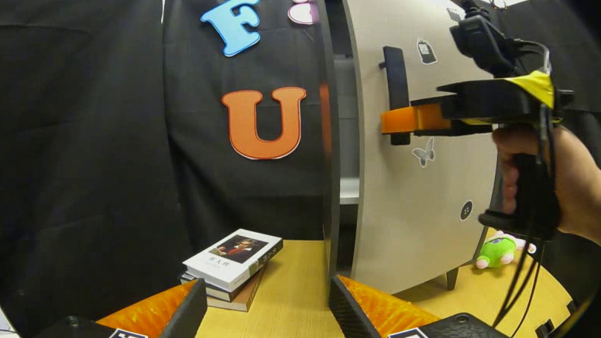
The spot at 214,257 is at a depth of 57.9 centimetres.
Looking at the cabinet near 345,126 and the spot at 212,294, the one further back is the spot at 212,294.
Of the two, the spot at 274,325 and the spot at 231,172, the one nearest the camera is the spot at 274,325.
The direct distance between the spot at 214,257 and the cabinet near 345,126 works out to 48.6 centimetres.
Relative to the camera, the spot at 327,72 sits at a depth of 38.8 centimetres.
The nearer to the camera, of the spot at 247,311 and the spot at 259,212, is the spot at 247,311.
